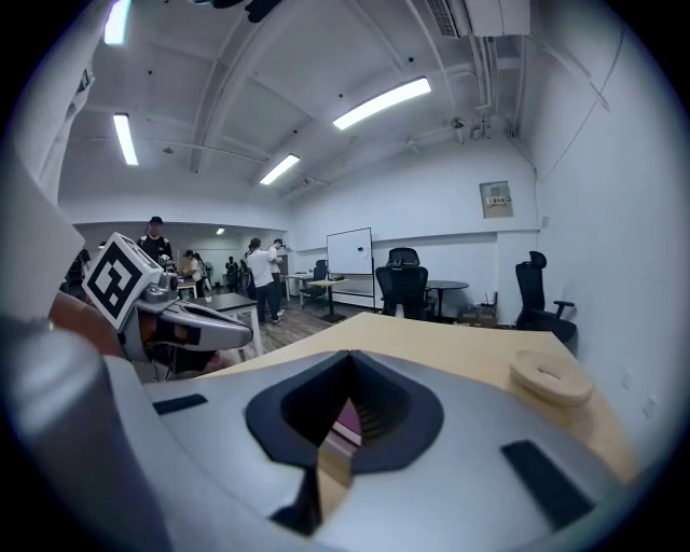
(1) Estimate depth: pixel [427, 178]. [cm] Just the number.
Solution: 238
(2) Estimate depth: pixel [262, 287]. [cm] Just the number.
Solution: 276
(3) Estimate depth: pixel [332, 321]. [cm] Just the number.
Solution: 284
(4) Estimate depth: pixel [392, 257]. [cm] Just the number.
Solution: 159
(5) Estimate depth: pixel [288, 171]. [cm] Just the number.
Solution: 348
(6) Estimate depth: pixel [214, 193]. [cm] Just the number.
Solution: 299
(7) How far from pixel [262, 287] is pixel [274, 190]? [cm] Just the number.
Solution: 315
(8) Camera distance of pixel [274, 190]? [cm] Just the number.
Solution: 425
